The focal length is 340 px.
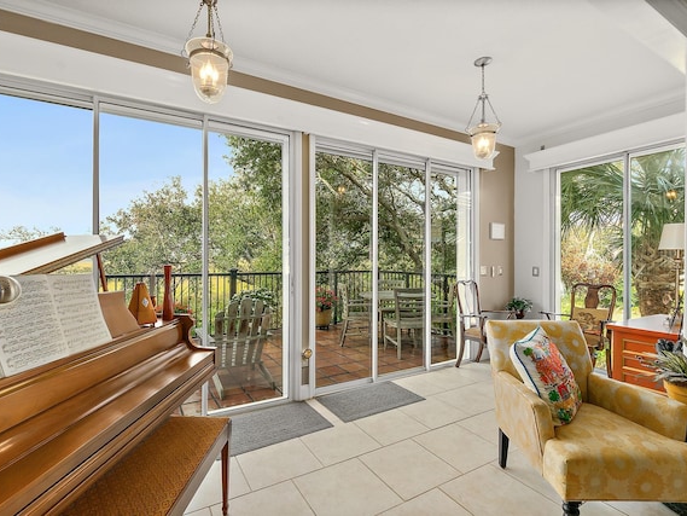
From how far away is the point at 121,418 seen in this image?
1.01m

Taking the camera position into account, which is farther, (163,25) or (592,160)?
(592,160)

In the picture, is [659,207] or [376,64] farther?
[659,207]

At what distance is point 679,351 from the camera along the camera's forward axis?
211 centimetres

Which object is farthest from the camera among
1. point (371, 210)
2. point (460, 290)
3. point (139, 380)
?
point (460, 290)

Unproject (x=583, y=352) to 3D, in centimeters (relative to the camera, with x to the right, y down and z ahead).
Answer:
(146, 57, 216)

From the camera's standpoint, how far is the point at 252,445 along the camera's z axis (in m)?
2.30

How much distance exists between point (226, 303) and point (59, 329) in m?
1.71

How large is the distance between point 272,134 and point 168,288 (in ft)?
5.59

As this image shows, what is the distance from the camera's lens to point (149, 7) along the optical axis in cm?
211

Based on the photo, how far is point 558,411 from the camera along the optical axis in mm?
1735

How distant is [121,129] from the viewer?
7.81 ft

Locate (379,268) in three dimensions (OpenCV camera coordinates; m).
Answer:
(0.37, 0.11, 3.62)

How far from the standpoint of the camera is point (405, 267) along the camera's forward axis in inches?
152

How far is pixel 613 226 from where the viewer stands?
3.94 meters

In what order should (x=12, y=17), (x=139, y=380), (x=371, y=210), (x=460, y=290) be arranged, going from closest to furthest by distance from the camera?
1. (x=139, y=380)
2. (x=12, y=17)
3. (x=371, y=210)
4. (x=460, y=290)

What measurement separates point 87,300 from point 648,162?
4.90 metres

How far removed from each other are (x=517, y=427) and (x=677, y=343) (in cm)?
121

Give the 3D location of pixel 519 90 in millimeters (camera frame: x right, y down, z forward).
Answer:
(1642, -1571, 3294)

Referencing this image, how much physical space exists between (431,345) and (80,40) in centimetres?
412

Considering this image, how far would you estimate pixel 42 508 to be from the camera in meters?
0.73

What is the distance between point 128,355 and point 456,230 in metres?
3.81

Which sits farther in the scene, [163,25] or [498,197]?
[498,197]
